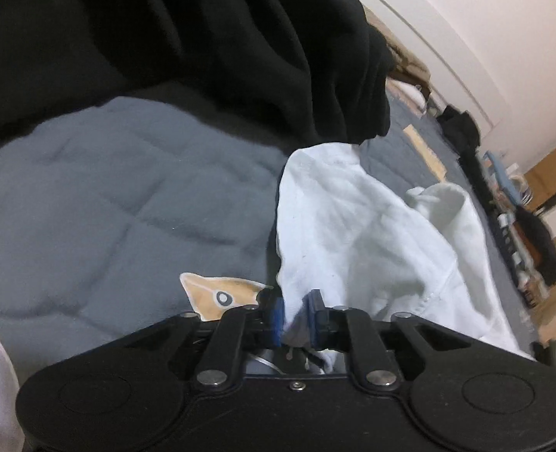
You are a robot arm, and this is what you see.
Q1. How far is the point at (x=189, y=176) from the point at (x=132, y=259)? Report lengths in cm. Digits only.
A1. 6.4

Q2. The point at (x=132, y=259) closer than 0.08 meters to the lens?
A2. No

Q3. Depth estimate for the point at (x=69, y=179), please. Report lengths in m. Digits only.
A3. 0.114

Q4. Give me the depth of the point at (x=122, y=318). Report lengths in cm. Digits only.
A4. 10.2

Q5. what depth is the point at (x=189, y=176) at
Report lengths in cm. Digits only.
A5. 16.4

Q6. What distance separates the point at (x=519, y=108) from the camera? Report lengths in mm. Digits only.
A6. 1289

